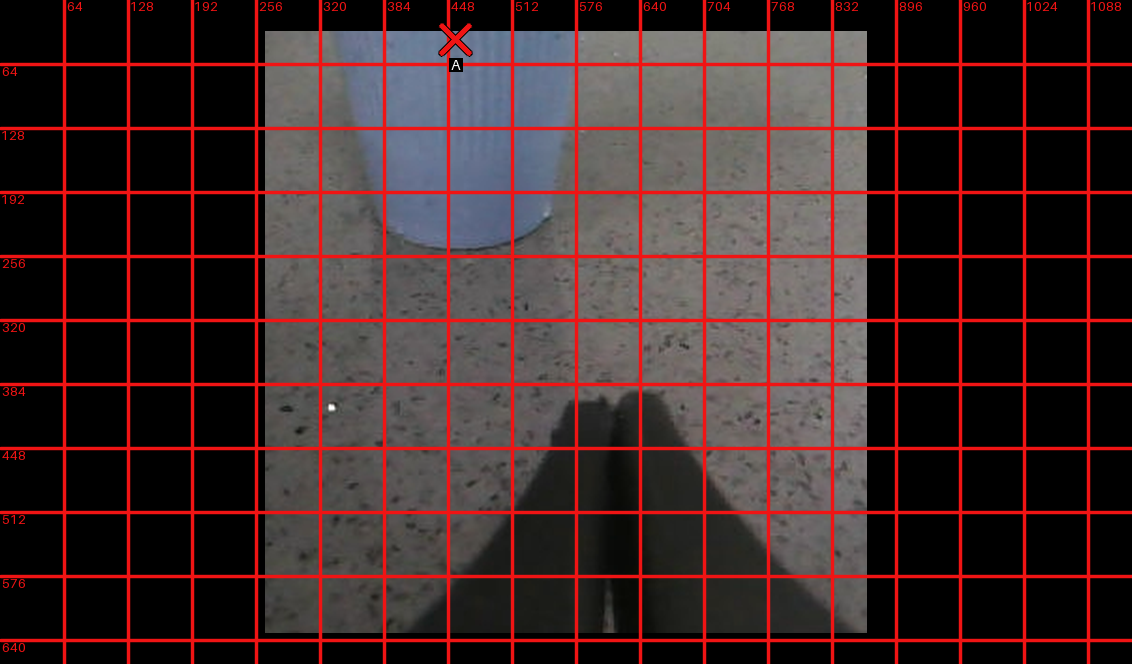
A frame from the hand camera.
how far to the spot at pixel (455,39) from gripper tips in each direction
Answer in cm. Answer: Head 4.1 centimetres to the left, 3.0 centimetres up and 13.8 centimetres forward.
